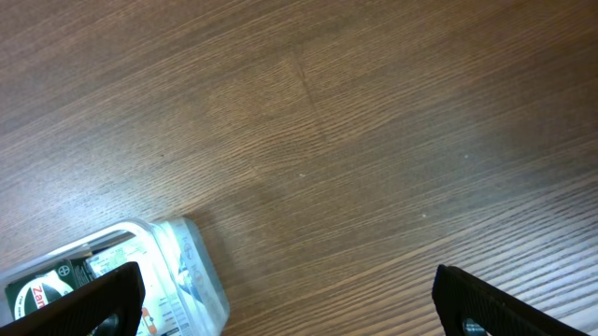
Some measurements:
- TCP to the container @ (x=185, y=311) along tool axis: 11 cm
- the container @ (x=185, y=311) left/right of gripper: Left
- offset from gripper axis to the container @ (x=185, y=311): 9 cm to the left and 14 cm down
